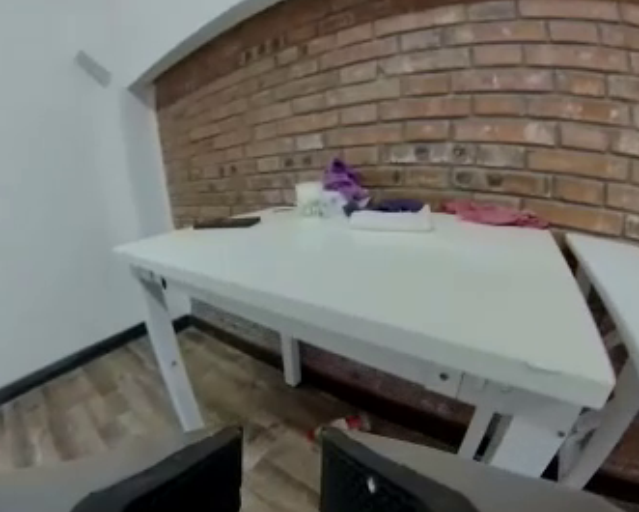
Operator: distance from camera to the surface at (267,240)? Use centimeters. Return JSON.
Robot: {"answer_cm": 51.9}
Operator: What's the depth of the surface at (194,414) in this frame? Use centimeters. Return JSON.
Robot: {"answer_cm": 73.7}
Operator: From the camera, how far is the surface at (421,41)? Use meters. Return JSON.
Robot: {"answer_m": 0.646}
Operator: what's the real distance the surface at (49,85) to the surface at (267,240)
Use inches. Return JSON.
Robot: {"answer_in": 57.5}
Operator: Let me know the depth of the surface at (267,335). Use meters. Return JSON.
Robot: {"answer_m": 1.277}
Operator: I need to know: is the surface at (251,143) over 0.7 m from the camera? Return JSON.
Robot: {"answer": true}
